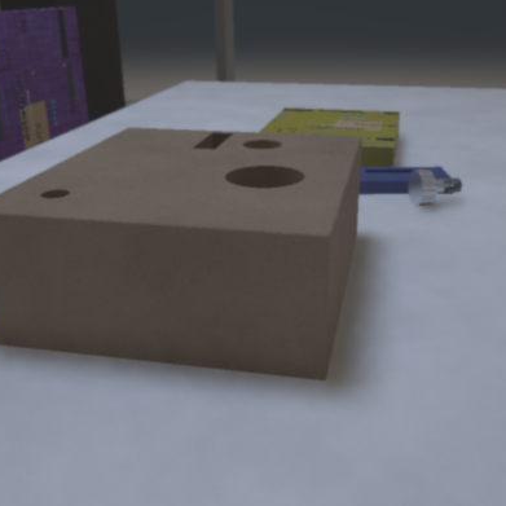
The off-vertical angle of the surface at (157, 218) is 89°.
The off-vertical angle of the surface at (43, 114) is 0°.
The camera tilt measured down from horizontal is 23°.
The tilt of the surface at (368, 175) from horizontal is 2°.
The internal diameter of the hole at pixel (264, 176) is 0.036 m.
